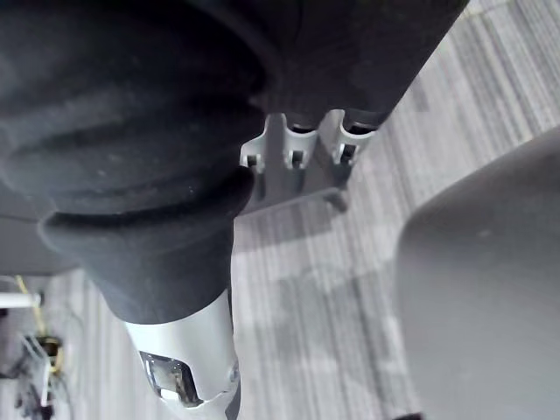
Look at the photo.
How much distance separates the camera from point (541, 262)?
around 0.128 m
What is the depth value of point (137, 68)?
around 0.038 m
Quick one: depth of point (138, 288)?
around 0.066 m
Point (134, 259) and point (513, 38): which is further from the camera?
point (513, 38)
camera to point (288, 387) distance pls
around 0.613 m
